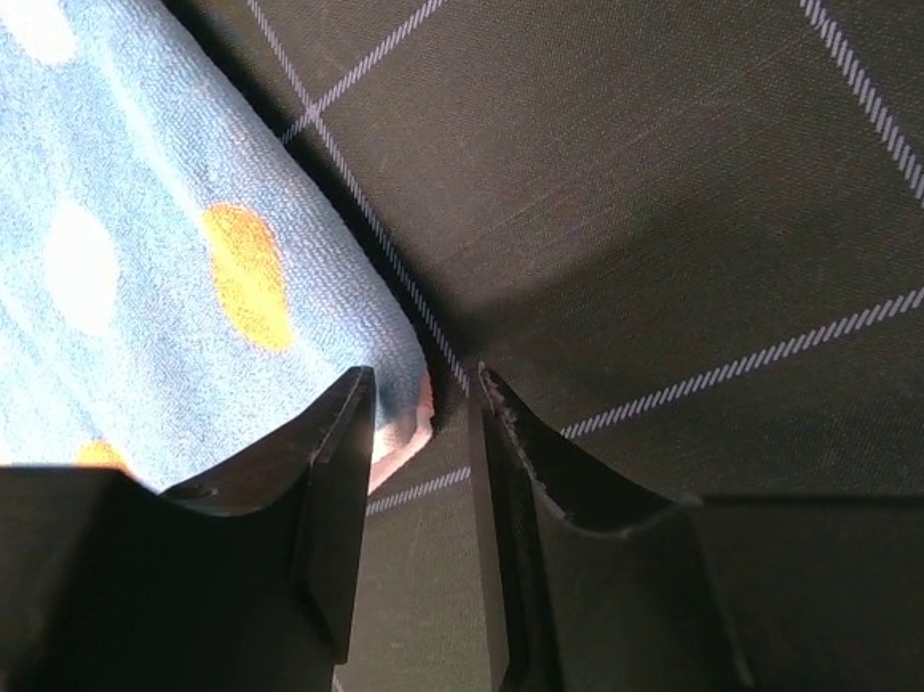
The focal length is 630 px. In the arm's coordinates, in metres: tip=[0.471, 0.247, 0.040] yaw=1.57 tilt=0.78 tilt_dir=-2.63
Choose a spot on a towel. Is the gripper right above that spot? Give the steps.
Towel: at (146, 292)
Where the gripper would land: (457, 359)
Gap right in the picture ≈ -0.112 m
Gap up in the picture ≈ 0.009 m
Picture right, in the arm's axes = (cos(yaw), sin(yaw)) = (cos(1.57), sin(1.57)) = (0.001, 1.000)
Picture up, in the arm's axes = (-sin(yaw), cos(yaw)) = (-1.000, 0.001)
Move = gap right × picture right + gap up × picture up = -0.112 × (0.001, 1.000) + 0.009 × (-1.000, 0.001) = (-0.009, -0.112) m
Goal = tip + move = (0.471, 0.247) + (-0.009, -0.112) = (0.462, 0.135) m
Distance to move = √((-0.009)² + (-0.112)²) = 0.112 m
Lined up (within 0.02 m)? 0.112 ≥ 0.02, so no
